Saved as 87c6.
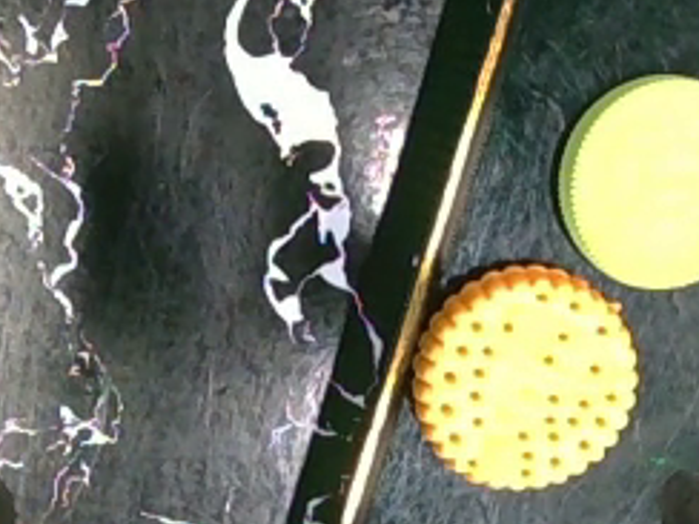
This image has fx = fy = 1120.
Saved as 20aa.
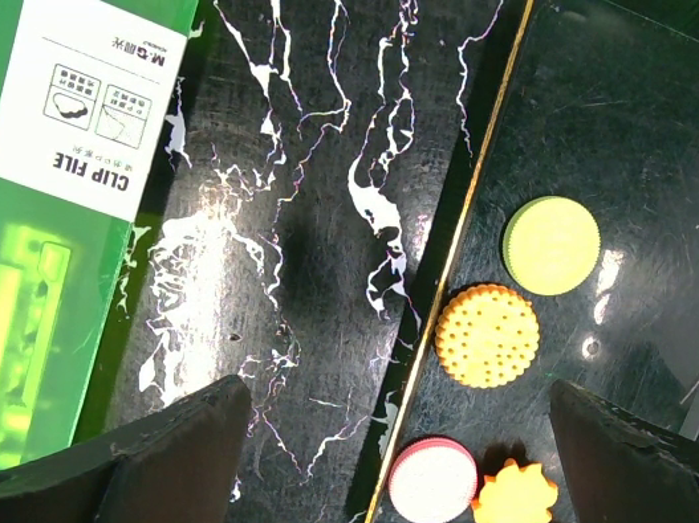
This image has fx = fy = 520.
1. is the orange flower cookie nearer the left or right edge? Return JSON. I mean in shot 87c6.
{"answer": "right"}
